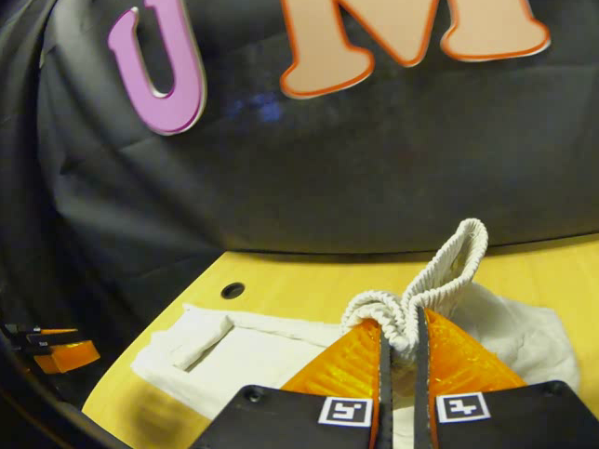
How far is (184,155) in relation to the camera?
18.21 inches

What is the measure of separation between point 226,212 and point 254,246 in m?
0.09

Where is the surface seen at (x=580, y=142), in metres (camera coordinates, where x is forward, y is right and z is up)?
(0.199, 0.295, 0.095)

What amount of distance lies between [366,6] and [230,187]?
0.36 meters

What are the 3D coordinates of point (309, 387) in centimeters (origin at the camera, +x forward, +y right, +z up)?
(8.8, -0.2, -6.2)

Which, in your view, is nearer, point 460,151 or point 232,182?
point 460,151

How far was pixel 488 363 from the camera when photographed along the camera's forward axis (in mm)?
80

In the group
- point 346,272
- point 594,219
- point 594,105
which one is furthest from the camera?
point 346,272

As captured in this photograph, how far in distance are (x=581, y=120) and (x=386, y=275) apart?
0.35m

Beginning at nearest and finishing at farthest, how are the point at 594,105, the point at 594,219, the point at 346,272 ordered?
the point at 594,105
the point at 594,219
the point at 346,272

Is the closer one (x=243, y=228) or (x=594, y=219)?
(x=594, y=219)

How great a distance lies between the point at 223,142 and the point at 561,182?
1.495ft

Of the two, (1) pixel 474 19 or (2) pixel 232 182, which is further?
(2) pixel 232 182

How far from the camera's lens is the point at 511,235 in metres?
0.34

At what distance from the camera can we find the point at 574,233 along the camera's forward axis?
11.52 inches

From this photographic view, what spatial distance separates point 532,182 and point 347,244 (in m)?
0.29

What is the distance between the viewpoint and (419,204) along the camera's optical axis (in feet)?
1.18

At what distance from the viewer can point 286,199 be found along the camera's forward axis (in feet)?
1.48

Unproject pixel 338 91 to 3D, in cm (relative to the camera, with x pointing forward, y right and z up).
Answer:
(28.4, 3.3, 15.8)

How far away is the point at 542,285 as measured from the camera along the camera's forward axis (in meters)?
0.28

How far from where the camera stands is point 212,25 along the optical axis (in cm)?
27.1

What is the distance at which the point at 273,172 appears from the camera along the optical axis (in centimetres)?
41.7

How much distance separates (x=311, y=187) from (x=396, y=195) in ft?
0.39
